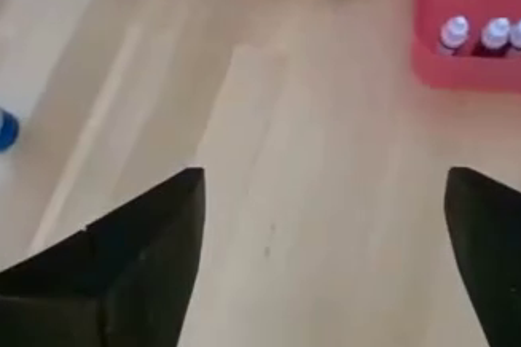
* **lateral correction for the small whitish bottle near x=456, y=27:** right
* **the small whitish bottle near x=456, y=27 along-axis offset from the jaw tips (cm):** 26.5
